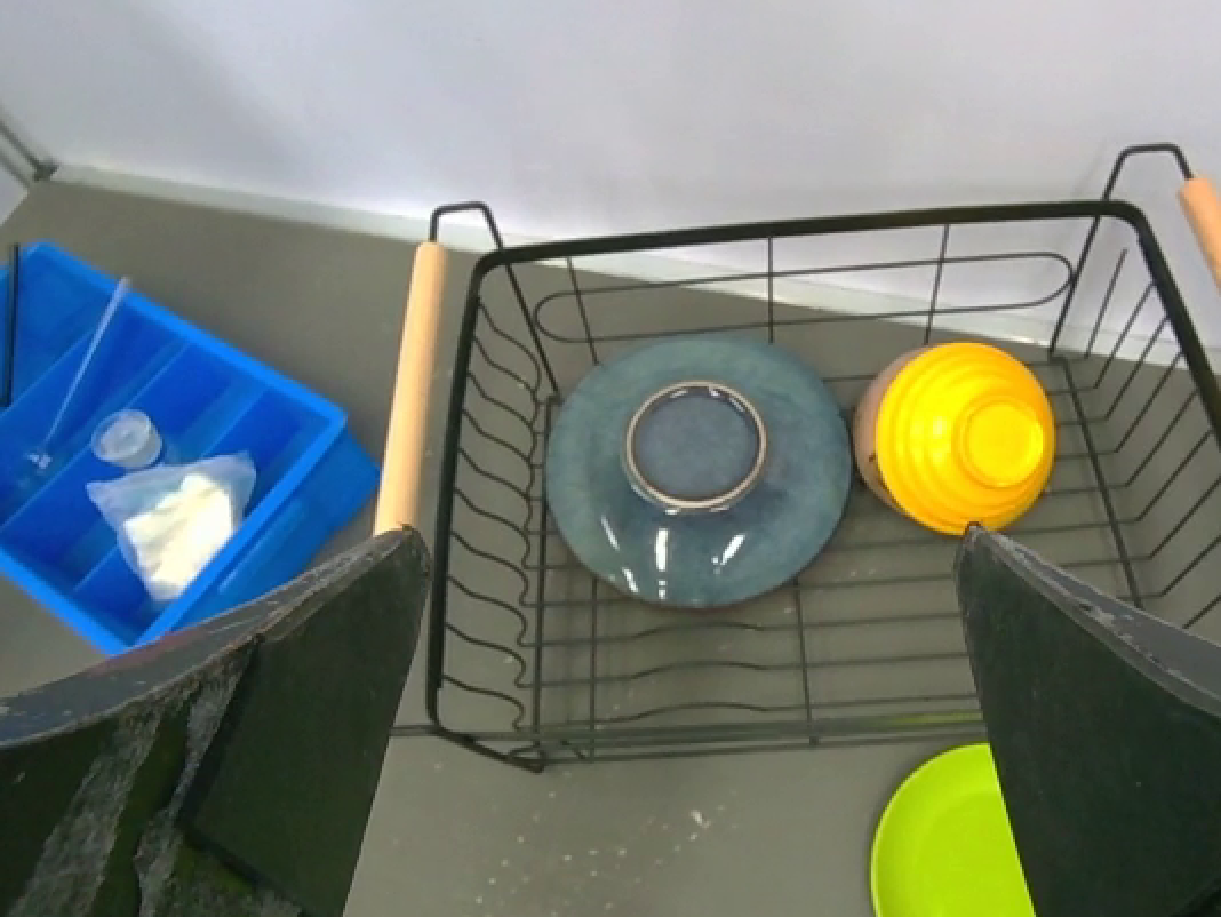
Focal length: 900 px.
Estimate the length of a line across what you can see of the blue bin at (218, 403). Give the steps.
True span ≈ 20.6 cm
Opposite edges: (59, 616), (216, 339)
Apparent span = √((216 − 59)² + (616 − 339)²) = 318 px
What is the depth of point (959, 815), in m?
0.523
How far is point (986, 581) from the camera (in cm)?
13.4
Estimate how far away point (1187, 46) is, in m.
0.498
